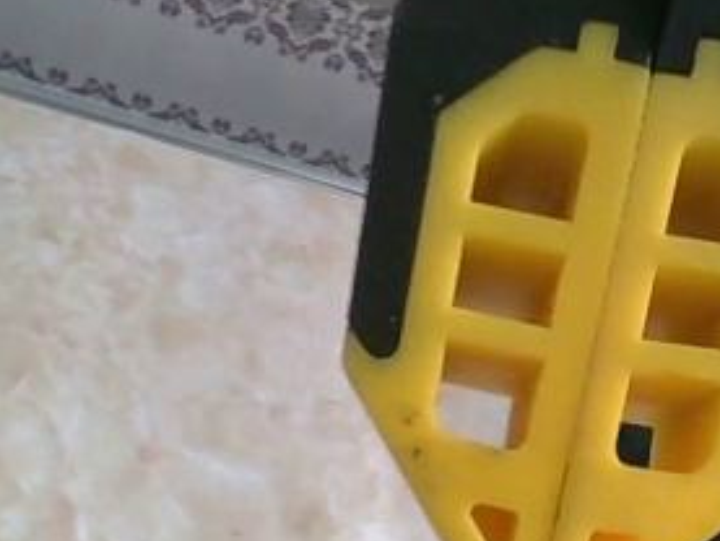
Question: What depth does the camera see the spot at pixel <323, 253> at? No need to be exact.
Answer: Approximately 65 cm.

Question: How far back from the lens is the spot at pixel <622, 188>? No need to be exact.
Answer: Approximately 10 cm.

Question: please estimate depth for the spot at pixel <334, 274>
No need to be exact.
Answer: Approximately 64 cm.

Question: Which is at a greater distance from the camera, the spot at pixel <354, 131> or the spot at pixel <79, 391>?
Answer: The spot at pixel <354, 131>.

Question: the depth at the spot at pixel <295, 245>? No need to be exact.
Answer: Approximately 64 cm.

